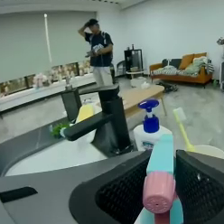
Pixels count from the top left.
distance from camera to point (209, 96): 2.14 metres
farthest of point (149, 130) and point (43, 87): Point (43, 87)
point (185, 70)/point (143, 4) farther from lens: Point (143, 4)
